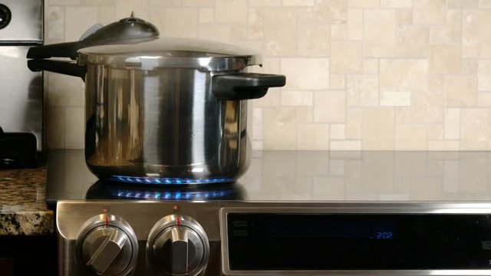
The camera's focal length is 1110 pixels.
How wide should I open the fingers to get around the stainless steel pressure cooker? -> around 0.19 m
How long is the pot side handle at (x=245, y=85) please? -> around 0.10 m
